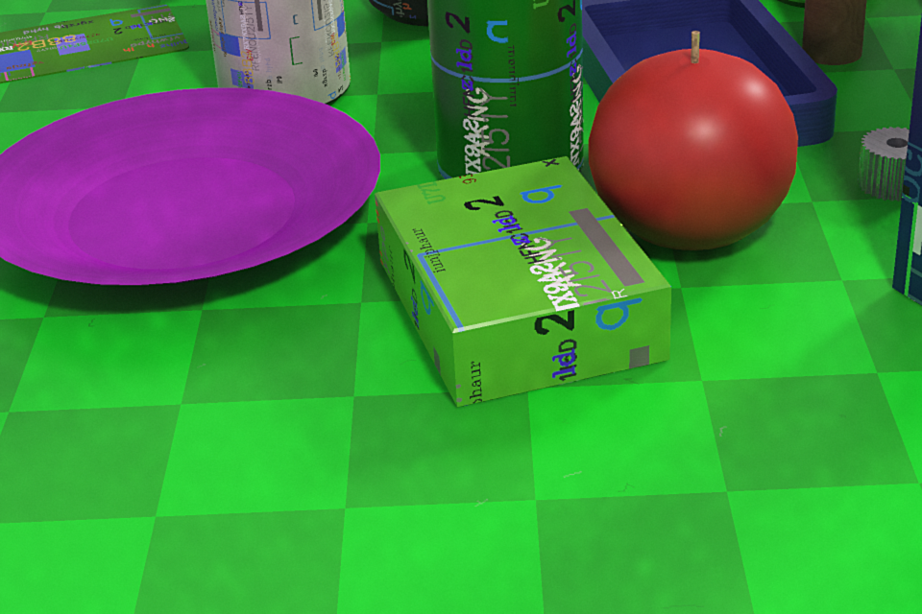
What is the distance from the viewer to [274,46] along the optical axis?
0.633 metres

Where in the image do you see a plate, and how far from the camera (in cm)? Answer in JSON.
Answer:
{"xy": [181, 185], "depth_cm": 60.4}

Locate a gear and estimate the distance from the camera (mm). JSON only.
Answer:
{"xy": [884, 162], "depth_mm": 572}

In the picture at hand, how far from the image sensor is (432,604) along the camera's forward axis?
41.8cm

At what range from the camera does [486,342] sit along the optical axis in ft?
1.568

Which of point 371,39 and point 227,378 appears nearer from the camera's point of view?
point 227,378

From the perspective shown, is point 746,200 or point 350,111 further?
point 350,111

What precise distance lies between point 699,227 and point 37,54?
0.332m

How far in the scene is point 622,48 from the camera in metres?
0.688

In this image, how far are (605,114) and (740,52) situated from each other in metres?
0.164

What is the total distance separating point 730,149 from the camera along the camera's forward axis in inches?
20.32

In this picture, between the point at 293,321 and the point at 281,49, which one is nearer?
the point at 293,321

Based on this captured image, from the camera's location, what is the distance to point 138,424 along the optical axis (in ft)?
1.604

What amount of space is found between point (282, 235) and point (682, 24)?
231 mm

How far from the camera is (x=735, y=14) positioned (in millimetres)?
696

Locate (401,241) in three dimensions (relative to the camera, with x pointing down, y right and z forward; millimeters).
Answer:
(-20, -18, 517)

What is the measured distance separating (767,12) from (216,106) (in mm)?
226

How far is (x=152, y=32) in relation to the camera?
0.732m

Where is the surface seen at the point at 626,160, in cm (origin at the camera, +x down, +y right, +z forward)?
(-4.6, 5.2, 52.6)
